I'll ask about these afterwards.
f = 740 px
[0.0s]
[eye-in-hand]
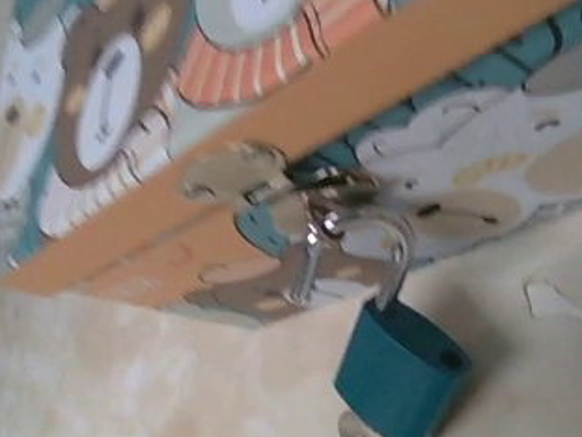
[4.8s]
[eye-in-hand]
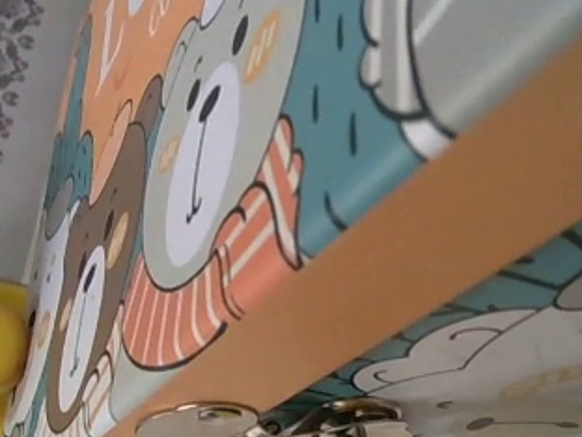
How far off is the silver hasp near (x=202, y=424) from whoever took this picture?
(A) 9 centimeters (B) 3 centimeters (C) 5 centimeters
(A) 9 centimeters
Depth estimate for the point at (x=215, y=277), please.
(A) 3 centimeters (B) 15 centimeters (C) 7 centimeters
(C) 7 centimeters
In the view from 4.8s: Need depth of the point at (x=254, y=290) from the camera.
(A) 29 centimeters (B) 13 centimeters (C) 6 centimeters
(C) 6 centimeters
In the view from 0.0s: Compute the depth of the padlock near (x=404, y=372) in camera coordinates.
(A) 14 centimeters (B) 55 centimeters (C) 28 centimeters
(A) 14 centimeters
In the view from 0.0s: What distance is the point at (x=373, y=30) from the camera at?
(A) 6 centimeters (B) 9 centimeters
(B) 9 centimeters
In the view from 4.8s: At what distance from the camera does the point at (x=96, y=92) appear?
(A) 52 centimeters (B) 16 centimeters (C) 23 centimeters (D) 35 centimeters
(B) 16 centimeters
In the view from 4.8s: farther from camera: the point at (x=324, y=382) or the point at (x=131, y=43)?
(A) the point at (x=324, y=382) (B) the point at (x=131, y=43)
(B) the point at (x=131, y=43)
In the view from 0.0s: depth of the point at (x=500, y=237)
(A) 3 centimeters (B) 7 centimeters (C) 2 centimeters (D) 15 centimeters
(D) 15 centimeters
